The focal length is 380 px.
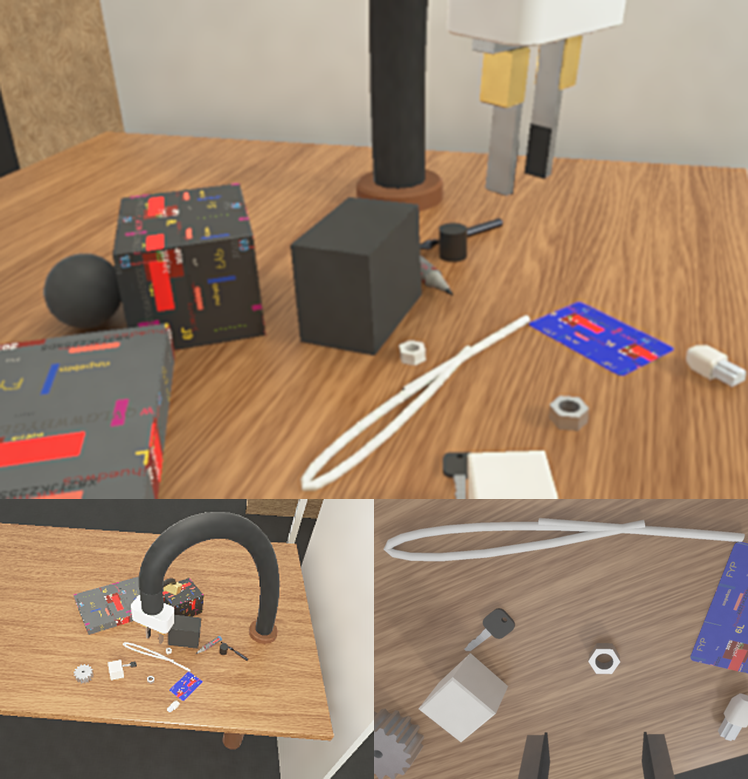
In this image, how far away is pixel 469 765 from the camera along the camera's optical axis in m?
0.326

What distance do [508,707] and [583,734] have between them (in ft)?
0.208

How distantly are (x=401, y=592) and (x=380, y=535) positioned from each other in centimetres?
3.8

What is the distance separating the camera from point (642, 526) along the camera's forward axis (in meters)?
0.225

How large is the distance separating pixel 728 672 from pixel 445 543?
21.3 centimetres

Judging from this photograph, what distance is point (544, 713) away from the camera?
296 millimetres

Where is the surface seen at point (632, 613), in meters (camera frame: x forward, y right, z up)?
(0.254, 0.048, 0.017)

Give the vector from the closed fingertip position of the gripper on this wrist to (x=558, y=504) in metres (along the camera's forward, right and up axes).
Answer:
(0.105, -0.013, 0.118)

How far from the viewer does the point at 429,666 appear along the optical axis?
0.947ft

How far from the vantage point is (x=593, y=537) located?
0.758 feet

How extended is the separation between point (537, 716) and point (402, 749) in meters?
0.105

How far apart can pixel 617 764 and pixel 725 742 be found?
88 millimetres

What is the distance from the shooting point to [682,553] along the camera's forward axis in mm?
234

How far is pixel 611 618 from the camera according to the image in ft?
0.843

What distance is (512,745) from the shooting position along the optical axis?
12.30 inches

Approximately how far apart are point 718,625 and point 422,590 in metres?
0.204

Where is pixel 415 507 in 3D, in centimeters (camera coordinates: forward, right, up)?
(24.1, -9.1, 8.2)

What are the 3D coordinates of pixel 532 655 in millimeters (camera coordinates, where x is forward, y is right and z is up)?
(275, -21, -12)

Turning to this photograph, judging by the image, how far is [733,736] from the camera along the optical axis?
271mm
